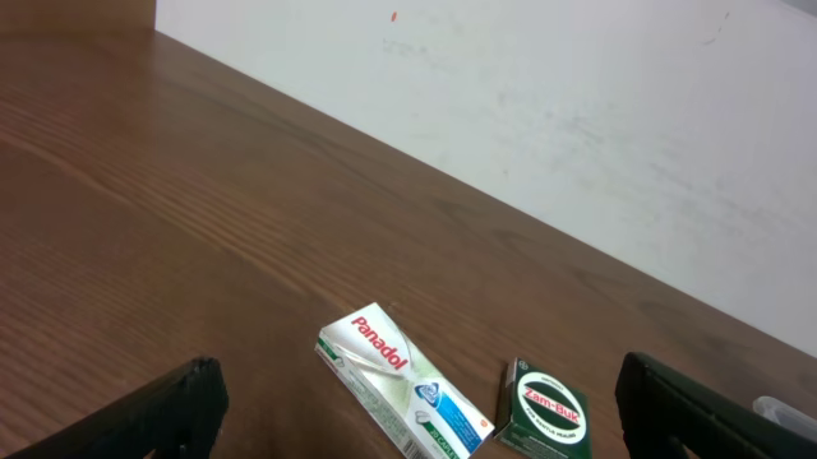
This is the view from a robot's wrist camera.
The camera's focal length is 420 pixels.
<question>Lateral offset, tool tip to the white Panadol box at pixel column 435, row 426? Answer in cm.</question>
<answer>Right 1.5 centimetres</answer>
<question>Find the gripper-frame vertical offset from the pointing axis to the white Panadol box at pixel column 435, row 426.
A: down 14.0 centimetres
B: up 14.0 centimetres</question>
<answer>A</answer>
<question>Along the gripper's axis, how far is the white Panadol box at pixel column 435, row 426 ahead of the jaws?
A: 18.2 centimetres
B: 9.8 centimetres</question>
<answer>B</answer>
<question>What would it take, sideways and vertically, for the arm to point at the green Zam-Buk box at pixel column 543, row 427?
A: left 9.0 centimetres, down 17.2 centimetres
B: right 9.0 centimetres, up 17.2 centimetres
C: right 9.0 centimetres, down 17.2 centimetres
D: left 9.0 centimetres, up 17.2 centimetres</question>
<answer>C</answer>
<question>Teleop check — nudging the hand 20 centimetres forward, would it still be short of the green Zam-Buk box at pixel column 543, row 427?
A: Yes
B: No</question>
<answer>B</answer>
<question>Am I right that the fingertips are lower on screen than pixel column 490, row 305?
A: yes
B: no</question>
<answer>A</answer>
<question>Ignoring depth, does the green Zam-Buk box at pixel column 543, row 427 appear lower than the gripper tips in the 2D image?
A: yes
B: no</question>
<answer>A</answer>
